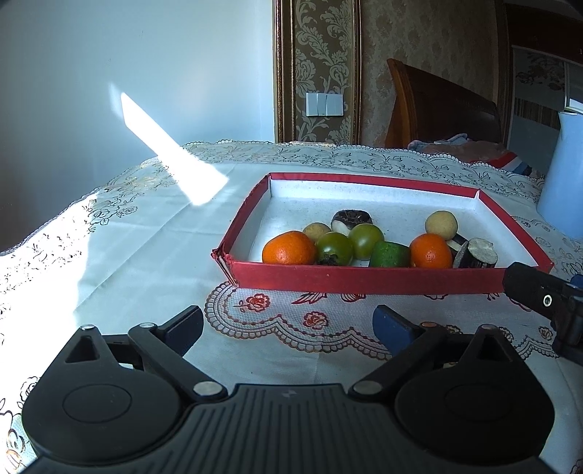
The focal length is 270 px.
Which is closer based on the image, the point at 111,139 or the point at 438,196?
the point at 438,196

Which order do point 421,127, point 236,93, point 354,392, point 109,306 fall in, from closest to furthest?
1. point 354,392
2. point 109,306
3. point 236,93
4. point 421,127

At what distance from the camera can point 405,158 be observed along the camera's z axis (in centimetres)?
57.7

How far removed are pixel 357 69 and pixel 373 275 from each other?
1059 millimetres

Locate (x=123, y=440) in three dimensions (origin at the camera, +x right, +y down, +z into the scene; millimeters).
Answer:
(-33, 40, 37)

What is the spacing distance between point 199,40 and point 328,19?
1.590 ft

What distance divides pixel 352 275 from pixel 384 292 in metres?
0.036

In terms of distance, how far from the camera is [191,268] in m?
0.237

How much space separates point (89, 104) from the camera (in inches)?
23.10

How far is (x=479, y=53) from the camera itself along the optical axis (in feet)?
4.681

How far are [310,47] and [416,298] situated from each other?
944 mm

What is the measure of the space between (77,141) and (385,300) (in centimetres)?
91.1

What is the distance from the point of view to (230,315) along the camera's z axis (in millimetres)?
192

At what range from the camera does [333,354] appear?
16.3 centimetres

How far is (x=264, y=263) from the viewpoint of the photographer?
192mm

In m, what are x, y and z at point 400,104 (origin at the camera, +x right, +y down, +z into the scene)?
(0.532, -0.653, 1.090)

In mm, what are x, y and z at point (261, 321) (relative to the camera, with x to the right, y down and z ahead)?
(-19, 55, 188)

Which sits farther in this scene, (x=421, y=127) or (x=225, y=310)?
(x=421, y=127)

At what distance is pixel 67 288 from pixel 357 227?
29.0 cm

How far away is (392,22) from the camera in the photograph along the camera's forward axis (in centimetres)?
94.1

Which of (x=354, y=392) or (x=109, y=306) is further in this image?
(x=109, y=306)

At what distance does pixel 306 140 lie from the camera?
0.970 metres

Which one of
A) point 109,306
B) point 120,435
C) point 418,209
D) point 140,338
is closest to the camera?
point 120,435
